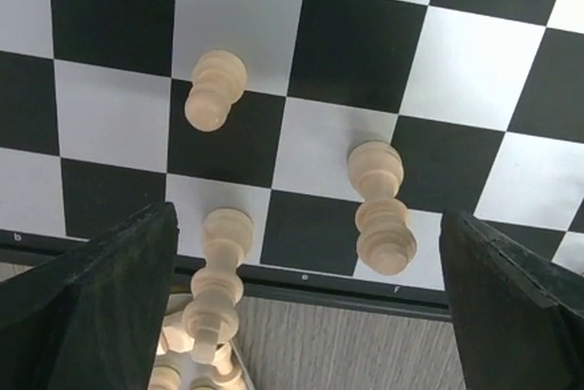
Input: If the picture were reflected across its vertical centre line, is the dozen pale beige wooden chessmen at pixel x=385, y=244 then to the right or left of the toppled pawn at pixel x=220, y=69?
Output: Left.
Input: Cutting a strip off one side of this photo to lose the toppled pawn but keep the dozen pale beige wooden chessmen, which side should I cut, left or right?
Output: Left.
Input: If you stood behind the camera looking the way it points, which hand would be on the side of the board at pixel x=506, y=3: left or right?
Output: Right.
